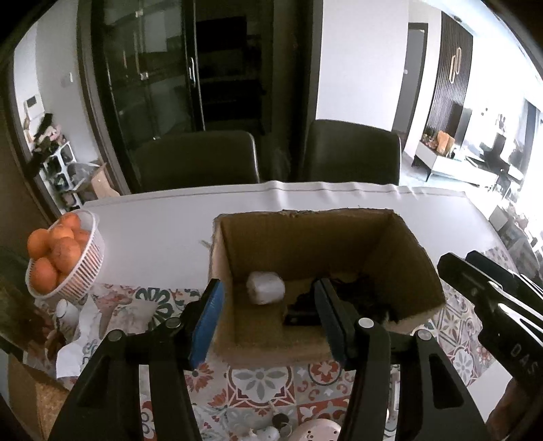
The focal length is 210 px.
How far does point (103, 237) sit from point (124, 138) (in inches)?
49.59

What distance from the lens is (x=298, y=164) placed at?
1.603 m

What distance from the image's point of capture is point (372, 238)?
26.7 cm

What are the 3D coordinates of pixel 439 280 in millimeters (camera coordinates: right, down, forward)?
(179, 53, 161)

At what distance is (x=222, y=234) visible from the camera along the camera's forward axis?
0.234m

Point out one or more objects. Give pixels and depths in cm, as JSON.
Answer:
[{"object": "open cardboard box", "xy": [305, 237], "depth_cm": 25.2}, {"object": "white power adapter", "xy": [265, 288], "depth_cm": 27.3}]

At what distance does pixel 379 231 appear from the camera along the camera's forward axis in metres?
0.257

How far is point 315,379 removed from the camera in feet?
0.748

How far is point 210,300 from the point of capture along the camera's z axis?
9.4 cm

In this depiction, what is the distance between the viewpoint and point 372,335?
6.5 centimetres

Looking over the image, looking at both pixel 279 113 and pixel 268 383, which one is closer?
pixel 268 383

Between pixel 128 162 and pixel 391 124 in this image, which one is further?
pixel 128 162

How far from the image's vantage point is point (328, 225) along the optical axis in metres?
0.239

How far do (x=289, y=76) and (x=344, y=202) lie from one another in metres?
1.150

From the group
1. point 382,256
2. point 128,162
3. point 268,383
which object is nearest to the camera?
point 268,383

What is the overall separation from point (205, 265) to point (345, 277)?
244 millimetres

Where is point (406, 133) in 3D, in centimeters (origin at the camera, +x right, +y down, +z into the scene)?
(190.7, -135.6, 220.4)

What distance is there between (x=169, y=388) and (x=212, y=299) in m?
0.054
